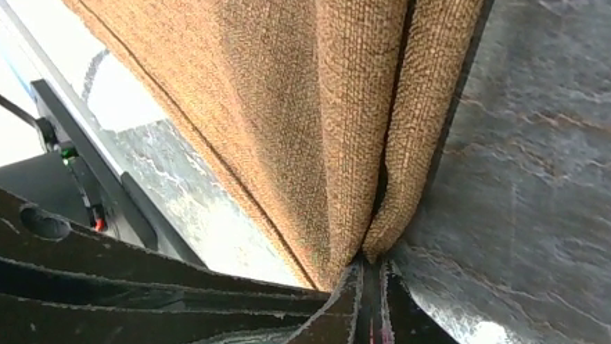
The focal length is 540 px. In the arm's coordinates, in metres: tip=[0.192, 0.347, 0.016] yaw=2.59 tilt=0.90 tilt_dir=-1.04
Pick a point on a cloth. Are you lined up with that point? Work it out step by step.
Cloth: at (293, 2)
Going straight down, the gripper lands at: (374, 269)
Error right in the image ~ -0.026 m
Error up in the image ~ 0.067 m
Image right, in the arm's axes = (cos(yaw), sin(yaw)) = (cos(2.59), sin(2.59)) = (-0.852, 0.524)
Image up, in the arm's axes = (-sin(yaw), cos(yaw)) = (-0.524, -0.852)
Move = error right * image right + error up * image up = -0.026 * (-0.852, 0.524) + 0.067 * (-0.524, -0.852) = (-0.013, -0.071) m
New position = tip + move = (0.192, 0.347) + (-0.013, -0.071) = (0.179, 0.276) m
Length of the move = sqrt((-0.013)**2 + (-0.071)**2) = 0.072 m
Lined up (within 0.02 m)? 0.072 >= 0.02, so no
